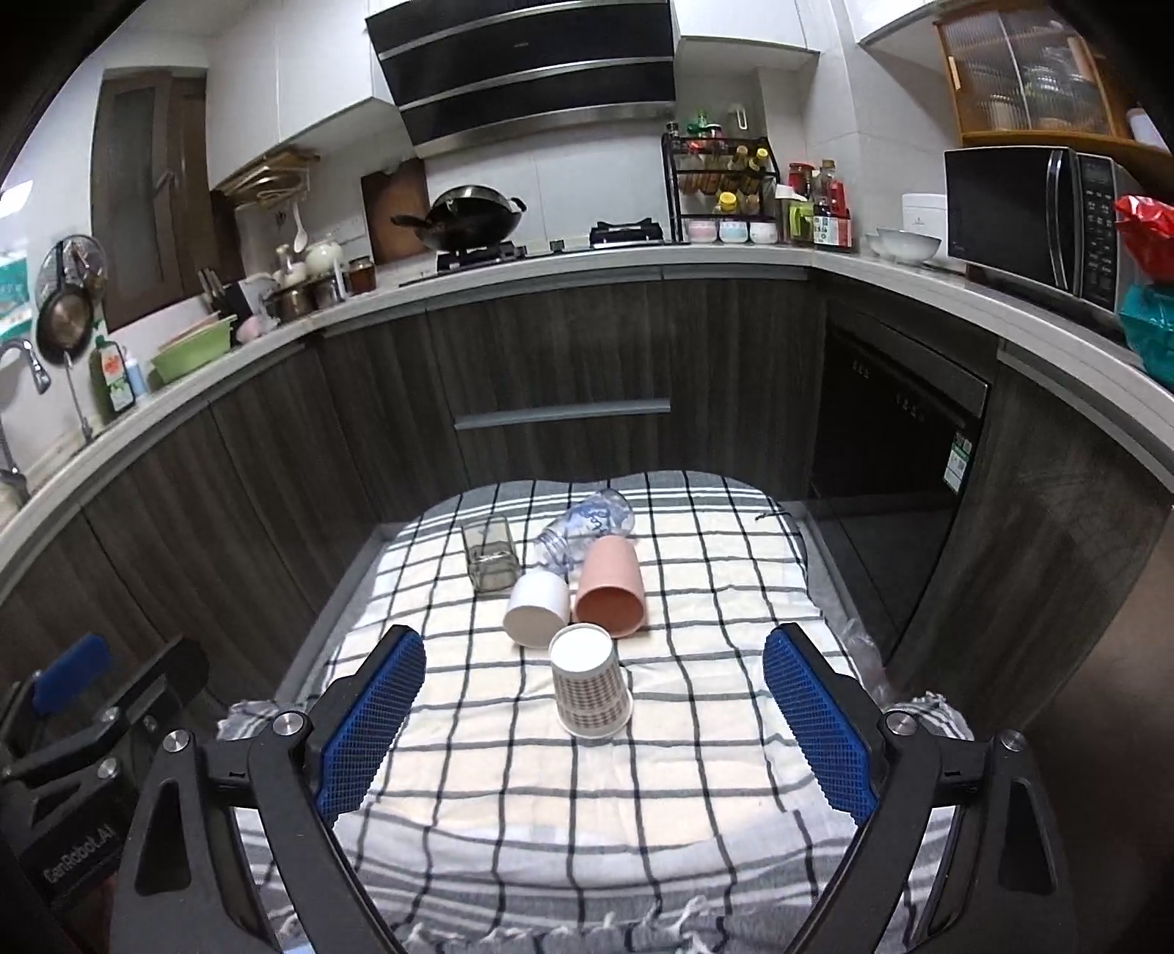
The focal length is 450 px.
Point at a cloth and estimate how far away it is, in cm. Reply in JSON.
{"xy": [495, 833], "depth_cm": 29.3}
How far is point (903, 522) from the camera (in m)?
0.685
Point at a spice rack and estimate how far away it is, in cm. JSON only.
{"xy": [674, 147], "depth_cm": 106.2}
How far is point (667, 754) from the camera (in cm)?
34.7
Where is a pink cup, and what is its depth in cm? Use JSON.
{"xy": [609, 601], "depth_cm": 46.2}
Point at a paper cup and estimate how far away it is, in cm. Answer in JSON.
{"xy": [540, 601], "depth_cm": 44.3}
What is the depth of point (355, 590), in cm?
126.7
